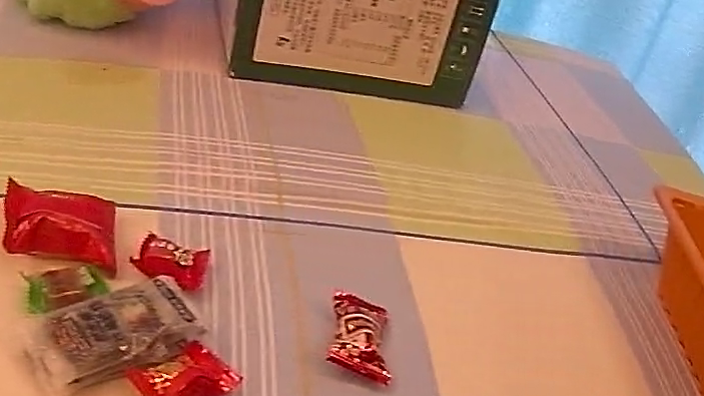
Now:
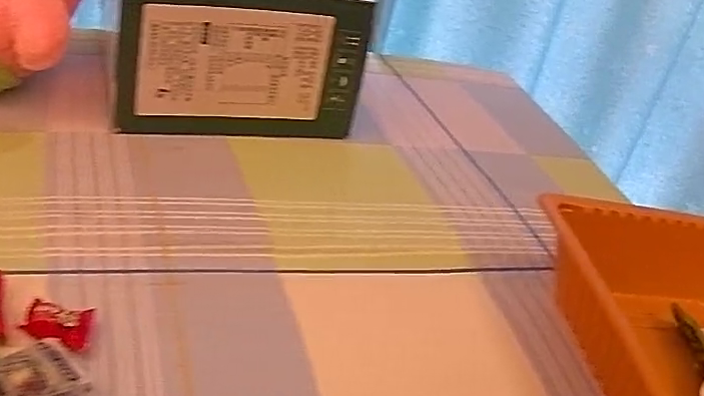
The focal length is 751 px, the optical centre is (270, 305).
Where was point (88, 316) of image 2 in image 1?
[203, 256]
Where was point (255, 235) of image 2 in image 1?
[371, 193]
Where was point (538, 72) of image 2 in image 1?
[642, 66]
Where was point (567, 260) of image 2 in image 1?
[676, 254]
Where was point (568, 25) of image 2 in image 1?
[676, 22]
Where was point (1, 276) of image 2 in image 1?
[114, 207]
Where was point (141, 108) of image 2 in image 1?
[260, 55]
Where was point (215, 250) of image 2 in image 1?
[331, 204]
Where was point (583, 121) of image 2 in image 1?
[681, 120]
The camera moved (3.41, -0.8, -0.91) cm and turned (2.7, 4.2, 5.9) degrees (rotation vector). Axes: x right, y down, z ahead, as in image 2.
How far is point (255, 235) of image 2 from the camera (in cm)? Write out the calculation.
In image 1: (371, 193)
Lens distortion: small
Corrected for the turn = (371, 193) rotated by (-2.7, -4.2, -5.9) degrees = (305, 223)
Parallax in x = 305 - 255 = 50 px
Pixels from centre = 305 - 270 = 35 px
Depth = (focal length * move right - pixels from centre * move ahead) / parallax = (751 * 3.41 - 35 * (-0.91)) / 50 = (2560.91 - (-31.85)) / 50 = 2592.76 / 50 = 51.9 cm
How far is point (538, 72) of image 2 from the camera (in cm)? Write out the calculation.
In image 1: (642, 66)
Lens distortion: too large to triangulate
Estimated depth ~ 91.7 cm
